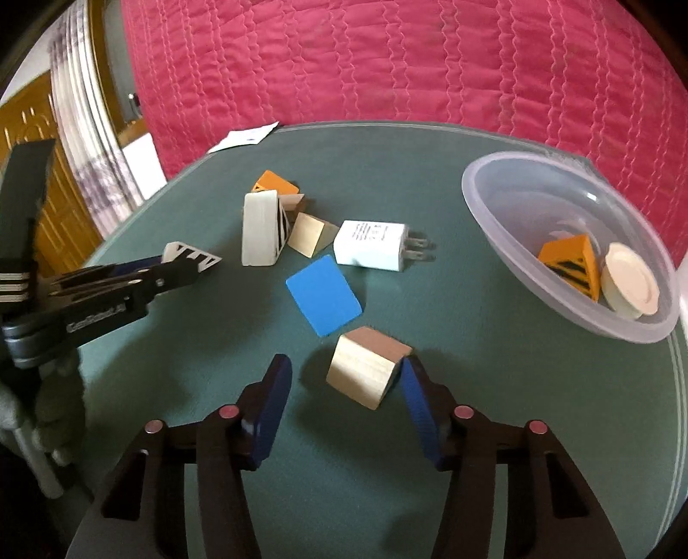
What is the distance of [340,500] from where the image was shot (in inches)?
3.47

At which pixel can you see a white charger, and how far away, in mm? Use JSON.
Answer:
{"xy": [372, 245], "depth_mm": 159}

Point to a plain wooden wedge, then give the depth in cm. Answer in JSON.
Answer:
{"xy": [366, 372], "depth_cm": 11.5}

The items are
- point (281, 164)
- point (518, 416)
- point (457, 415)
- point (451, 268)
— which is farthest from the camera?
point (281, 164)

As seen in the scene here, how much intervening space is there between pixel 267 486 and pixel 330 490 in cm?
3.0

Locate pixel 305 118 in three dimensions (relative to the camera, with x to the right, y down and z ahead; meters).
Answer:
(-0.083, -0.363, 0.466)

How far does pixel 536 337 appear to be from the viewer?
0.400ft

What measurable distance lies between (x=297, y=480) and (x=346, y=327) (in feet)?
0.283

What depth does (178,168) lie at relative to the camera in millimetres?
692

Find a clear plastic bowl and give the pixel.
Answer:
(473, 189)

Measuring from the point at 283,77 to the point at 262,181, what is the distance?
38.0cm

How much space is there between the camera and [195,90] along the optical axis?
0.463 meters

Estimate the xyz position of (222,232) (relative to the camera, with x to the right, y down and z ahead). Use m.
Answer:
(-0.120, -0.057, 0.236)

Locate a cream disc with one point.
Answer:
[630, 288]

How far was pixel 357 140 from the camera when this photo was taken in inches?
13.62

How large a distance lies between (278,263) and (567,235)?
24.3 cm

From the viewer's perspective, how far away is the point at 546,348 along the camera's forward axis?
11.6cm

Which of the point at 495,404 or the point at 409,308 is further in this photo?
the point at 409,308

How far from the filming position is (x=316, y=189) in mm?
258

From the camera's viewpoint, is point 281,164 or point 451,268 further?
point 281,164

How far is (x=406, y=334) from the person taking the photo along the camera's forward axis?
139mm

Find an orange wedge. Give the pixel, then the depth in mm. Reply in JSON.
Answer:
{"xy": [572, 267], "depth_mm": 125}

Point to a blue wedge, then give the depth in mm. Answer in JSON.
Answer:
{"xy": [323, 295], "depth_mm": 145}
